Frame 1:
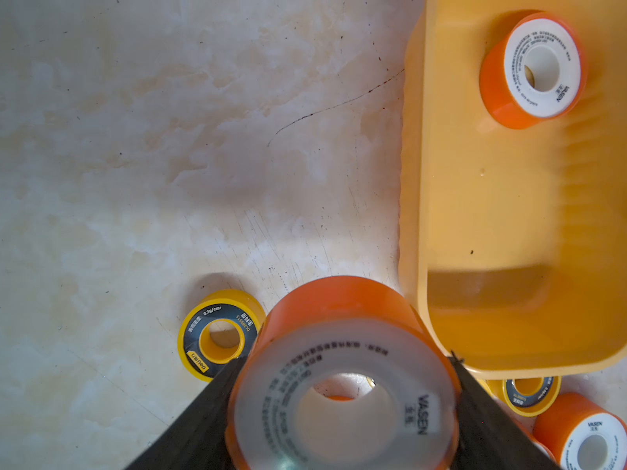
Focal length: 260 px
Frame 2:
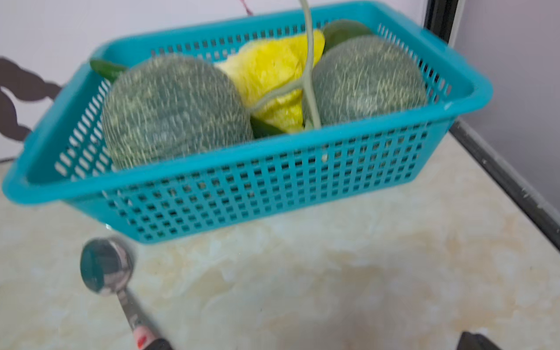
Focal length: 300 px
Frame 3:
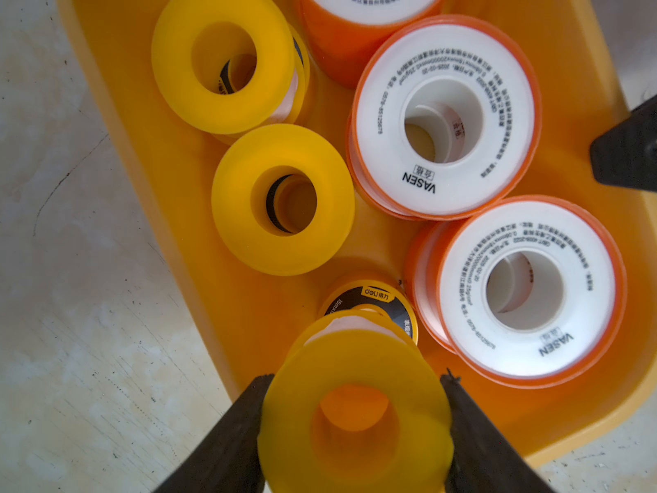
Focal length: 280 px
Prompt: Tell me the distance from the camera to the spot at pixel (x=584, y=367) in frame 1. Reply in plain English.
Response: I'd estimate 14.7 centimetres.

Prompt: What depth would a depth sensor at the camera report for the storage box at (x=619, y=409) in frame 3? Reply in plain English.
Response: The storage box at (x=619, y=409) in frame 3 sits about 9.2 centimetres away.

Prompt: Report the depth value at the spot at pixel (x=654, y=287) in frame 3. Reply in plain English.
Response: The depth is 9.1 centimetres.

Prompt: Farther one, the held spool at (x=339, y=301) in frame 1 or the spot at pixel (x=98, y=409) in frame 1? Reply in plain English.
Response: The spot at pixel (x=98, y=409) in frame 1 sits farther back.

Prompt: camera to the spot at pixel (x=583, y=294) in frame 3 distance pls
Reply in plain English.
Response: About 9.9 centimetres.

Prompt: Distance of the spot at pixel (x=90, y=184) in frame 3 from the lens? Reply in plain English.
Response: That's 16.7 centimetres.

